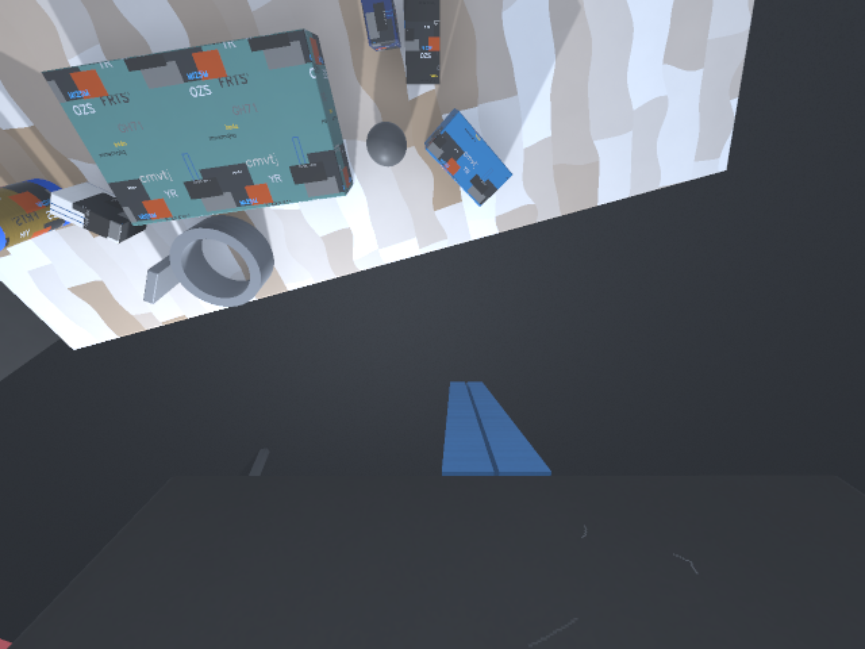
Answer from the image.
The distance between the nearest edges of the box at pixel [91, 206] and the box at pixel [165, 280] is 3.9 centimetres.
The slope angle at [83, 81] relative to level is 0°.
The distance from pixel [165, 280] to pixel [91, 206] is 9.9 centimetres.
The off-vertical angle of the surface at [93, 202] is 0°.
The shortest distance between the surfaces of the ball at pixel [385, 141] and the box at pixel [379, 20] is 5.9 centimetres.
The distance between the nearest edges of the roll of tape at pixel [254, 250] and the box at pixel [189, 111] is 1.3 centimetres.
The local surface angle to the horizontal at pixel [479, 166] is 0°.
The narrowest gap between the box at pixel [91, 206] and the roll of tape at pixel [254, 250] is 4.9 centimetres.
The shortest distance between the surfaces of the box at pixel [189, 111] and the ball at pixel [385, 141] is 2.7 centimetres.
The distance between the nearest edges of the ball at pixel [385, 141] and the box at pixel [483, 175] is 1.9 centimetres.
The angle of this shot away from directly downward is 33°.
